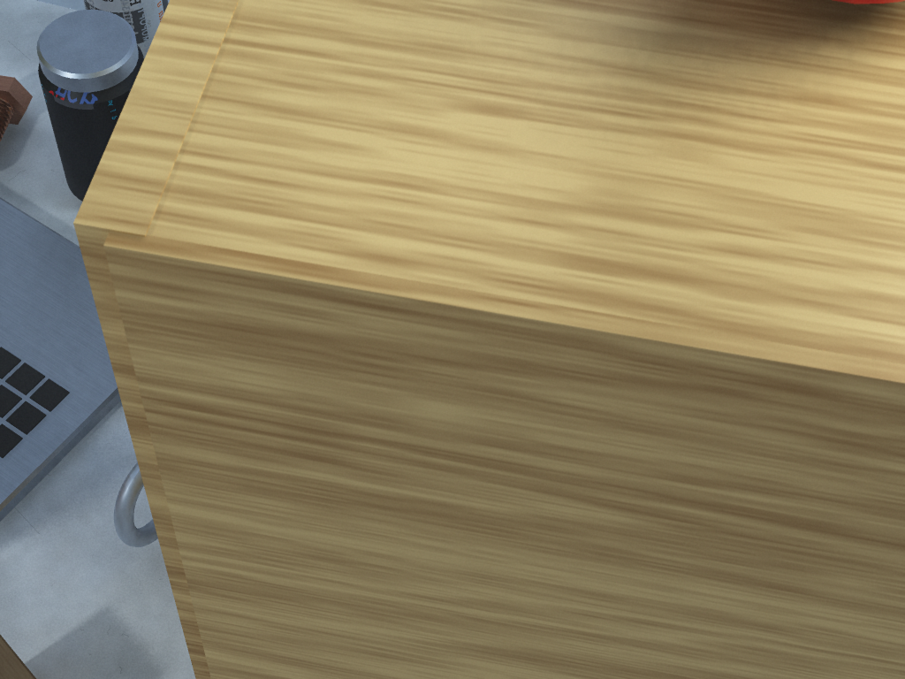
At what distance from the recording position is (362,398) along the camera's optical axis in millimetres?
307

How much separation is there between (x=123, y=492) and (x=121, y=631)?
0.09 metres

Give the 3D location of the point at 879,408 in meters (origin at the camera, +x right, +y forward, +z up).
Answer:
(0.077, 0.277, -0.012)

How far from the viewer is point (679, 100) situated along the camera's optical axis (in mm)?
307

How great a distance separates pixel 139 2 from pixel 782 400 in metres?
0.77

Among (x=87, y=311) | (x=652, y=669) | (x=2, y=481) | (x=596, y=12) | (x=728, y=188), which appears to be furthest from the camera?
(x=87, y=311)

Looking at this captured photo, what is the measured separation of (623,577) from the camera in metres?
0.35

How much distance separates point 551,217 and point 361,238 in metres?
0.04

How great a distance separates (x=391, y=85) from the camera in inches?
12.10

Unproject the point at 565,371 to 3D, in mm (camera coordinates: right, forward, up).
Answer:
(21, 286, -6)

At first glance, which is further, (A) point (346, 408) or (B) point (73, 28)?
(B) point (73, 28)

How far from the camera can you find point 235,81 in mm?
307

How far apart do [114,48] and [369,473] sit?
0.63m

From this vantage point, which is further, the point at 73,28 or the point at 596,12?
the point at 73,28

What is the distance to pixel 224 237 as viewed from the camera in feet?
0.93

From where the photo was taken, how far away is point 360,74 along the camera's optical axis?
309 mm

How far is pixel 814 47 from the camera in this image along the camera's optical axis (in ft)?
1.04
